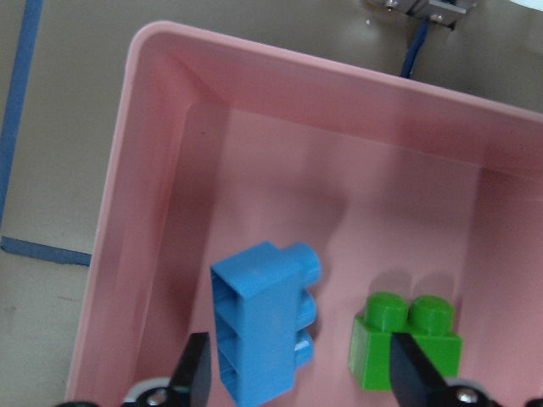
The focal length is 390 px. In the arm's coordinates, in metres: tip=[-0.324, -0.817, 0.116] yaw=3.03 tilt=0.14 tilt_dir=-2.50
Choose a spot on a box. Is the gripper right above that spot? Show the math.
Box: at (249, 143)
Spot straight below the gripper: (288, 310)
Gap right in the image ≈ -0.016 m
Gap up in the image ≈ 0.097 m
Image right, in the arm's axes = (cos(yaw), sin(yaw)) = (cos(3.03), sin(3.03)) = (-0.994, 0.111)
Image up, in the arm's axes = (-sin(yaw), cos(yaw)) = (-0.111, -0.994)
Move = gap right · image right + gap up · image up = -0.016 · (-0.994, 0.111) + 0.097 · (-0.111, -0.994) = (0.005, -0.098) m
Target = tip + move = (-0.324, -0.817) + (0.005, -0.098) = (-0.319, -0.915) m
Distance to move = √(0.005² + (-0.098)²) = 0.098 m
Lined up (within 0.02 m)? 0.098 ≥ 0.02, so no
